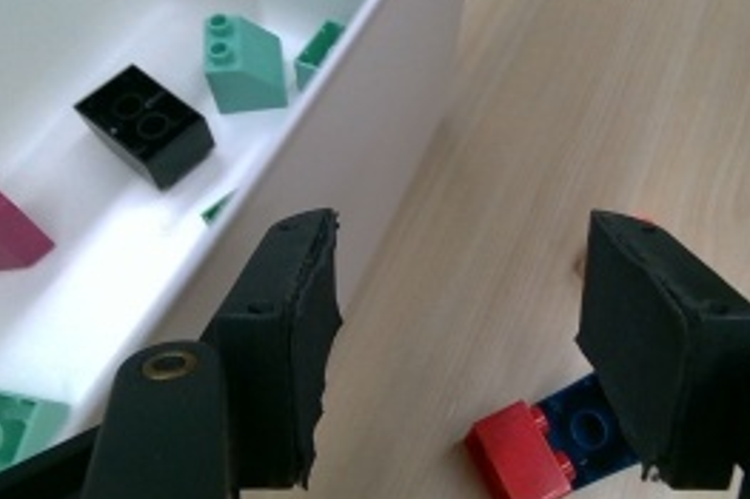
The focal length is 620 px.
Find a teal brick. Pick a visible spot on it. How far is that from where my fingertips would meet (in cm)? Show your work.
Where the fingertips would meet: at (463, 272), depth ≈ 11.4 cm
Teal brick: at (243, 61), depth ≈ 26.5 cm
Ahead = object depth - fingertip depth = 26.5 - 11.4 = 15.1 cm
Right of the fingertips ≈ -8.1 cm
Down from the fingertips ≈ -8.0 cm
Total distance = √(ahead² + right² + down²) = √(15.1² + (-8.1)² + (-8.0)²) = 18.9 cm
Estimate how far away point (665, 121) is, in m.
0.298
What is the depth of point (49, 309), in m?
0.240
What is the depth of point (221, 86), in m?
0.270
